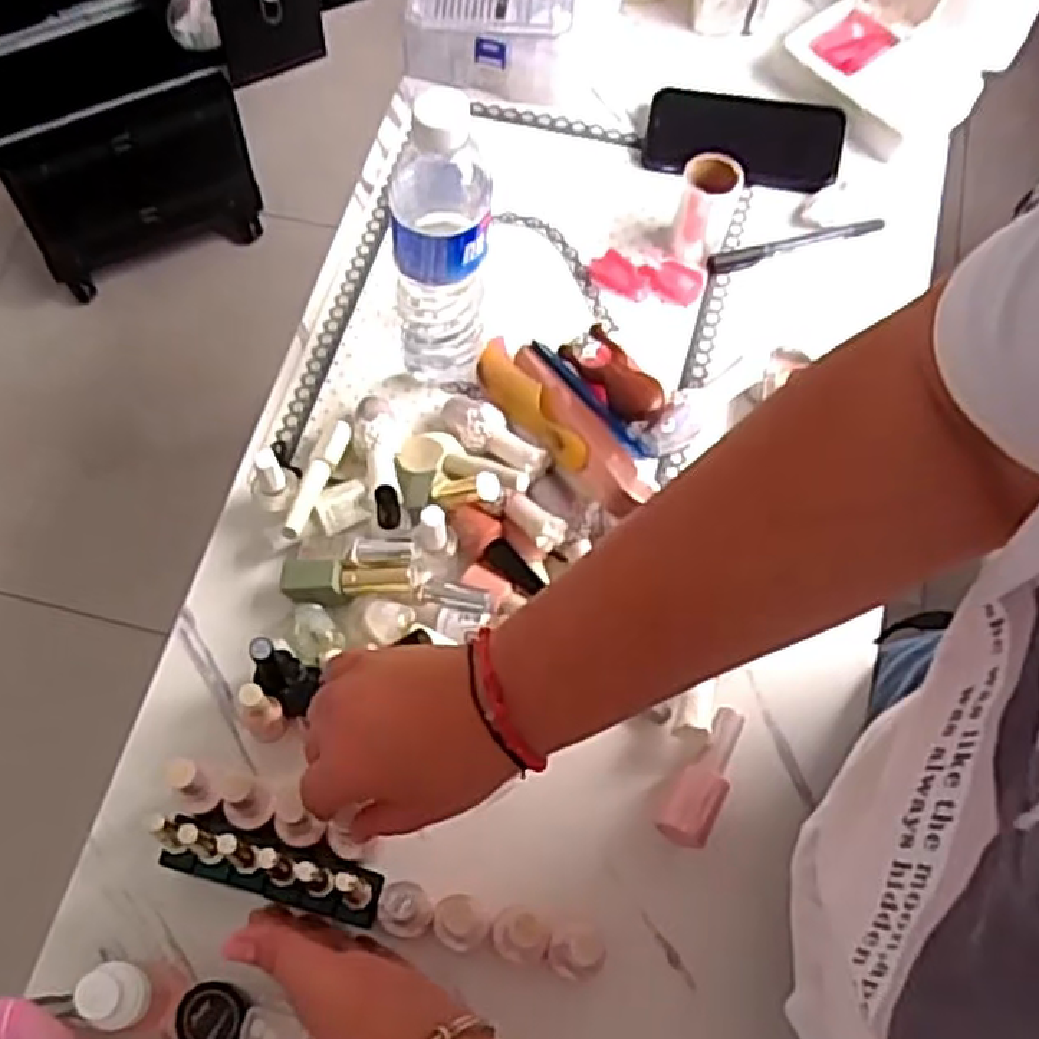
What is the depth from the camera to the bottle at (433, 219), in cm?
64.7
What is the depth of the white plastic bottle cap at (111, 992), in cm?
51.2
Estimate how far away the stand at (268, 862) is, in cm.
56.4
